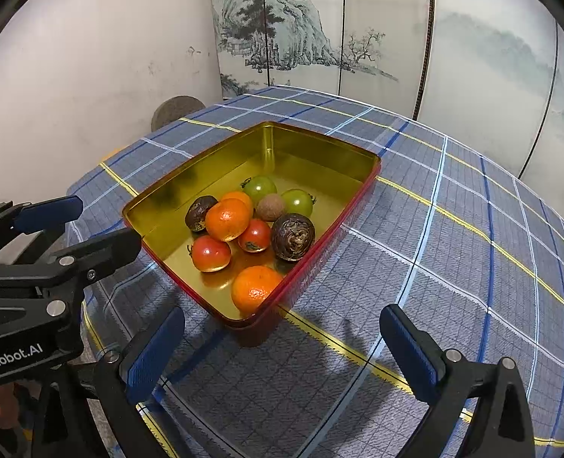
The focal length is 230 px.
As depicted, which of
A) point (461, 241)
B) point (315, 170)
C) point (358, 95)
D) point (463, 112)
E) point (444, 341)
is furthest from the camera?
point (358, 95)

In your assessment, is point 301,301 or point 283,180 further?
point 283,180

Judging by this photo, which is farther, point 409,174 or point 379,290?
point 409,174

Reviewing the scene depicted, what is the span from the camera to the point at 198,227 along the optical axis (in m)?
0.22

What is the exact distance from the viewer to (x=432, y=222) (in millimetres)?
238

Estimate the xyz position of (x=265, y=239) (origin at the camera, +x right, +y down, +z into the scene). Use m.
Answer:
(-0.014, 0.009, 0.198)

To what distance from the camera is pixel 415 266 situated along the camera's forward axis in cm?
19.8

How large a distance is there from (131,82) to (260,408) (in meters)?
1.70

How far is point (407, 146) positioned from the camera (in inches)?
14.56

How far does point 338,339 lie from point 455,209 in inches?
9.63

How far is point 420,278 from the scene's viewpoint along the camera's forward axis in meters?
0.19

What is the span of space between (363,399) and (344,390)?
1.6 cm

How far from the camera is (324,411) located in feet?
0.40

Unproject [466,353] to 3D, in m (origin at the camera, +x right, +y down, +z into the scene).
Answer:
(0.160, 0.105, 0.131)

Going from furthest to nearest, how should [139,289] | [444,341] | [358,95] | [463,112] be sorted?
[358,95]
[463,112]
[139,289]
[444,341]

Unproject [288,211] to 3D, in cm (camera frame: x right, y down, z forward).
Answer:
(0.5, -1.5, 21.0)

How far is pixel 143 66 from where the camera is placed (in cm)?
103.9

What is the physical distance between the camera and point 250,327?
0.12m

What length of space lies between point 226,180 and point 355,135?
252 mm

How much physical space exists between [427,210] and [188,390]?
312 millimetres

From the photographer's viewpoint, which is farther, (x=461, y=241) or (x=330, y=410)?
(x=461, y=241)

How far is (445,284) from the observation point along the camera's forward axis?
0.18 metres

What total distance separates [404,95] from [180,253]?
37.57 inches
